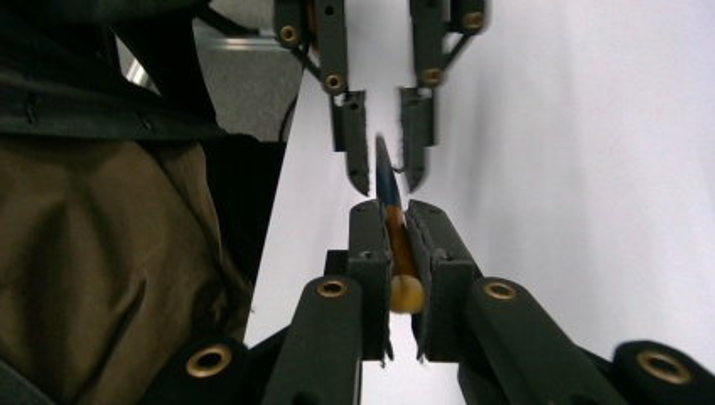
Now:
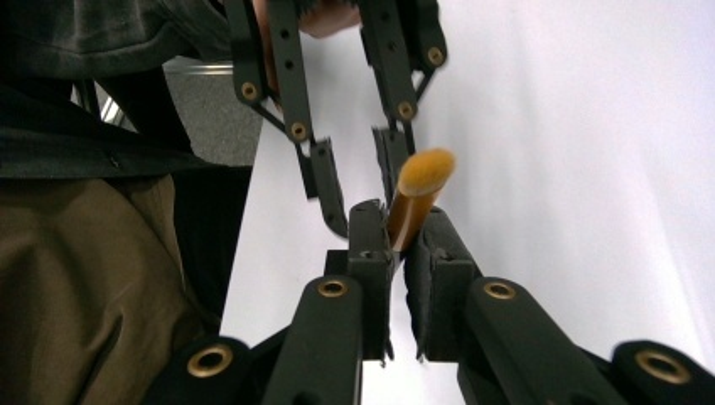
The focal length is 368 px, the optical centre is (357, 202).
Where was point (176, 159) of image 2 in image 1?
[204, 127]
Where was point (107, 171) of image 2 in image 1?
[139, 133]
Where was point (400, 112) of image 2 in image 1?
moved
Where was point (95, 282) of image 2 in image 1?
[123, 245]
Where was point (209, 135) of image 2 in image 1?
[232, 107]
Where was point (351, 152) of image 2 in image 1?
[391, 133]
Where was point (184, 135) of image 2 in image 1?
[212, 104]
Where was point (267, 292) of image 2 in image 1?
[298, 269]
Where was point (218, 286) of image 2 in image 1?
[242, 258]
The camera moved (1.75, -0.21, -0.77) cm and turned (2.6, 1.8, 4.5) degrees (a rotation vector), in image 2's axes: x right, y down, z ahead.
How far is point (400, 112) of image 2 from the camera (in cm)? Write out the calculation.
Match in image 1: it moved, so can't triangulate
Estimated depth ≈ 14.5 cm
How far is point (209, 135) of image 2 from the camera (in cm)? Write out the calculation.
Match in image 1: (232, 107)
Lens distortion: small
Corrected for the turn = (232, 107) rotated by (-2.6, -1.8, -4.5) degrees = (214, 134)
Parallax in x = 214 - 209 = 5 px, too small to triangulate
Estimated depth ≈ 114.0 cm
